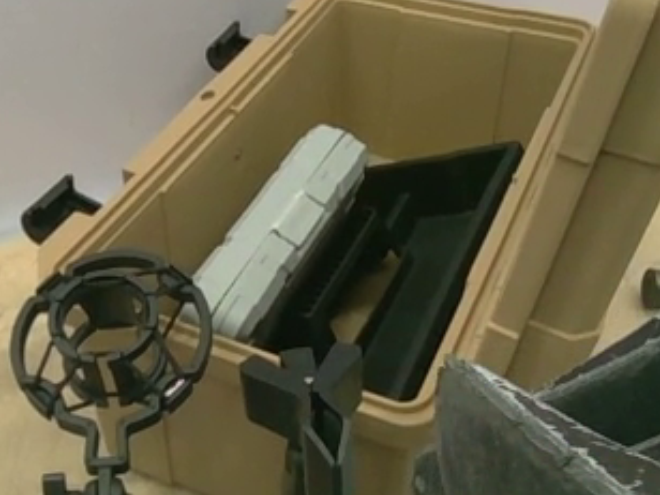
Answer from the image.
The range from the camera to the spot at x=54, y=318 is 16.2 inches.
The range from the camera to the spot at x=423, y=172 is 28.7 inches.
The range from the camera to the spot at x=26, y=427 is 25.0 inches.
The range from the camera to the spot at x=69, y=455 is 24.4 inches.
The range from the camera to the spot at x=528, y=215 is 13.9 inches.
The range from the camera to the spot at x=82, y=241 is 20.6 inches.
